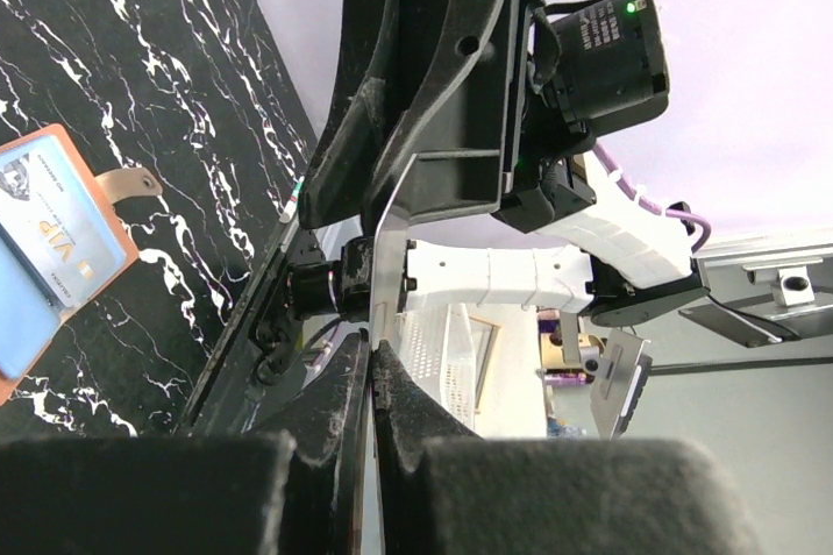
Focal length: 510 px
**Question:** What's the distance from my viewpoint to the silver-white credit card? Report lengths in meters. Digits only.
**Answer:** 0.293

